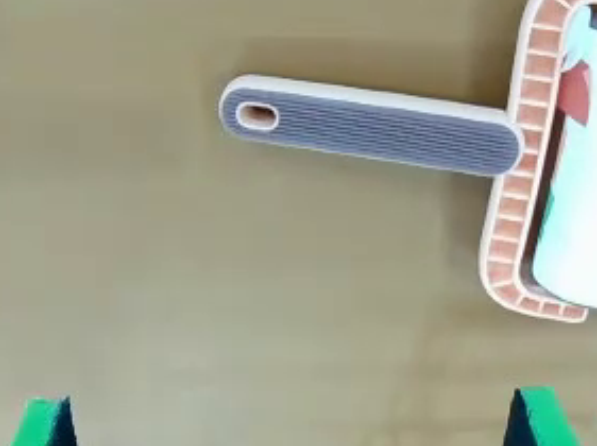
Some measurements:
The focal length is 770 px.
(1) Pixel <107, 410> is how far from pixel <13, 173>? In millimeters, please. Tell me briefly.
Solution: Going straight from pixel <13, 173> to pixel <107, 410> covers 137 millimeters.
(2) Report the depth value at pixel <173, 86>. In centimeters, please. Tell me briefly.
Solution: The camera sees pixel <173, 86> at a depth of 30.5 centimeters.
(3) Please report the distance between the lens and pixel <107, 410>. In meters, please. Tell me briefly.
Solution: The z-distance from the camera to pixel <107, 410> is 0.389 meters.
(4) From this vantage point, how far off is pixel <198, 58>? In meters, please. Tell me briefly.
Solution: From where the picture was taken, pixel <198, 58> is about 0.298 meters away.
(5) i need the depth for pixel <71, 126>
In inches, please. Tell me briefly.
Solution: From where the picture was taken, pixel <71, 126> is about 12.6 inches away.
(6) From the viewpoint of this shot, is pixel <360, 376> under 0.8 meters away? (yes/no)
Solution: yes
